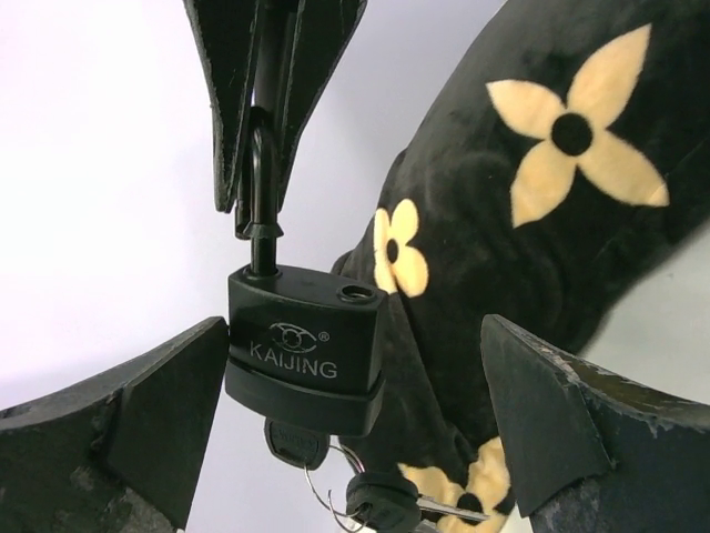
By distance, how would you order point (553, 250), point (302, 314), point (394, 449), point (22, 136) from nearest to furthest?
point (302, 314) < point (553, 250) < point (394, 449) < point (22, 136)

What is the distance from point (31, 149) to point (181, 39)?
0.901 ft

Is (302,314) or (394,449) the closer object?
(302,314)

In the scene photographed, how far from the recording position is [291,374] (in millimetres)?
142

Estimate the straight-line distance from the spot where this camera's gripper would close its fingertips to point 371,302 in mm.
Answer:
15

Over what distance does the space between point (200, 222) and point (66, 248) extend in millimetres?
203

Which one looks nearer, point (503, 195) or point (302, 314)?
point (302, 314)

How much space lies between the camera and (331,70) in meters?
0.134

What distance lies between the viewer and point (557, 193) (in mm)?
353

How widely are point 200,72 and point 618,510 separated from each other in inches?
27.38

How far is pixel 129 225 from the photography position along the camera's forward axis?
0.637 metres

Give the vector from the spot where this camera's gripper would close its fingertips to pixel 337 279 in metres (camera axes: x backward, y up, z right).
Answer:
(-0.001, 0.015, -0.006)

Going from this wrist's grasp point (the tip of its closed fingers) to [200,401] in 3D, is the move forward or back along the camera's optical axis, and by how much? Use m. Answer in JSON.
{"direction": "back", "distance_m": 0.029}

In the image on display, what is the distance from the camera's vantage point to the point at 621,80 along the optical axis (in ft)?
1.055

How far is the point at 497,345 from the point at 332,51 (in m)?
0.102

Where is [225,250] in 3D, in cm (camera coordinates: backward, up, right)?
(-64.6, 2.3, -20.3)

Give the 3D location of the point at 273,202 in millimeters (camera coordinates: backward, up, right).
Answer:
(-139, 20, -28)

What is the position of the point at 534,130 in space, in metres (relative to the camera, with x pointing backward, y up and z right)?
(-0.355, 0.111, 0.142)

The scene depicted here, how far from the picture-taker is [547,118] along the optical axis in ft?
1.144

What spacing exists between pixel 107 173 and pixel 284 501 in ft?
1.898

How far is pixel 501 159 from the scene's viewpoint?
14.50 inches

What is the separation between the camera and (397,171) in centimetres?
48.5

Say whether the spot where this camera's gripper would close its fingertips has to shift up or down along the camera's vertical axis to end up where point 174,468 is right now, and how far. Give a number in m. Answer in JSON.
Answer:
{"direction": "down", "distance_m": 0.030}

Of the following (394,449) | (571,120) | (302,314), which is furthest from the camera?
(394,449)

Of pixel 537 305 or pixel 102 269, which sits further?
pixel 102 269

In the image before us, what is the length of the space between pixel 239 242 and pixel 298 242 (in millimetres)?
89

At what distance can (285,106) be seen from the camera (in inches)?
5.26
